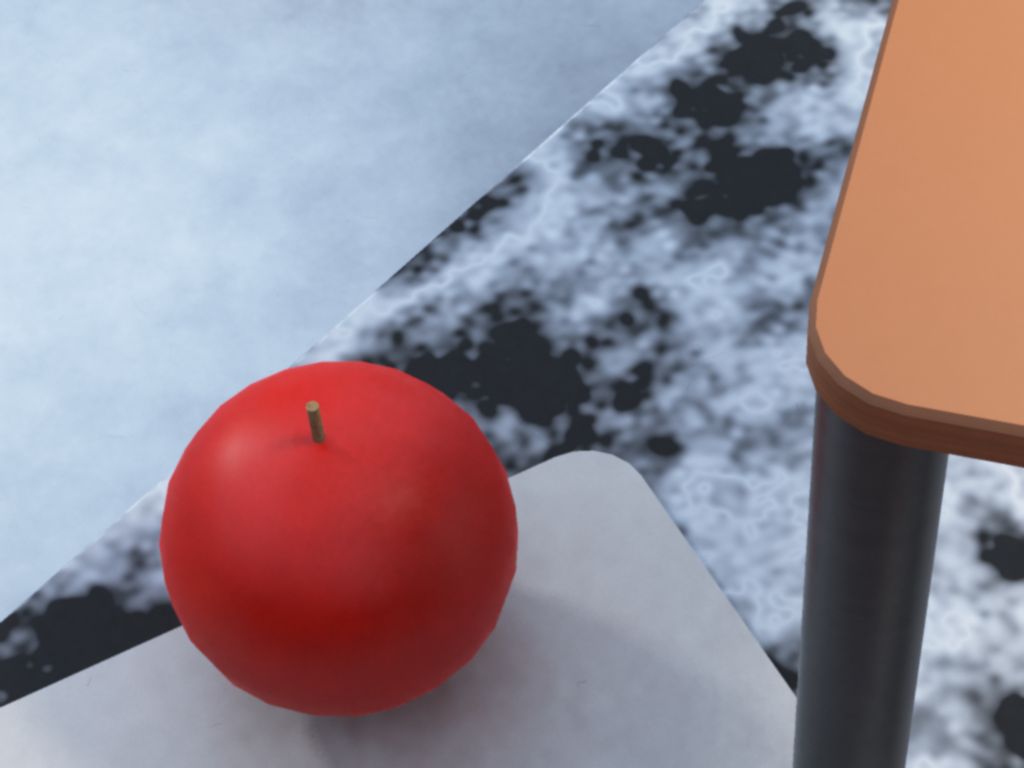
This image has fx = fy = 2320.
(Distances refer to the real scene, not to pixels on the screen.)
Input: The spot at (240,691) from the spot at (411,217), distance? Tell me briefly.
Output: Straight line: 47.5 in.
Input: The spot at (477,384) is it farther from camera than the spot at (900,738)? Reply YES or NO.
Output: YES
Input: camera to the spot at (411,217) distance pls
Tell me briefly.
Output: 66.5 in, roughly.
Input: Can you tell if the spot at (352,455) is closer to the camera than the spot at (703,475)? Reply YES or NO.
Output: YES
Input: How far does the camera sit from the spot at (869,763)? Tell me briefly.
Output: Close to 14.8 in.
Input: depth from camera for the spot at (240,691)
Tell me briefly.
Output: It's about 19.5 in away.
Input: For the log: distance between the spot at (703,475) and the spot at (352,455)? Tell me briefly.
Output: approx 4.2 in
